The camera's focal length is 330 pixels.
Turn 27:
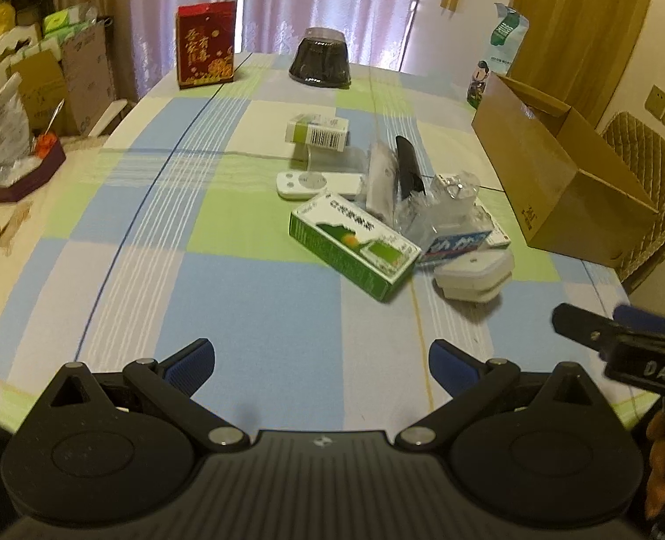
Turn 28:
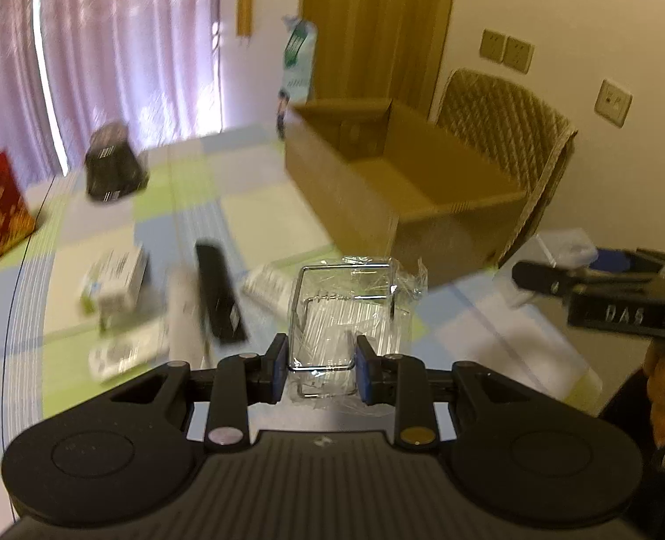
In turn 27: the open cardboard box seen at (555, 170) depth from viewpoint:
31.6 centimetres.
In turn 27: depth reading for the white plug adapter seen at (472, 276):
25.9 centimetres.
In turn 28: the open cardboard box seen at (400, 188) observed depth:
56.7 centimetres.
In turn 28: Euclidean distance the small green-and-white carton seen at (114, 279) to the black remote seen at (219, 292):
12.0 centimetres.
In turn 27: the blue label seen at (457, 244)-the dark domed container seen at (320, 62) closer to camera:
The blue label.
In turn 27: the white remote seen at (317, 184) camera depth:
35.5 centimetres.
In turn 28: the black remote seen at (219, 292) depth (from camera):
34.3 centimetres.
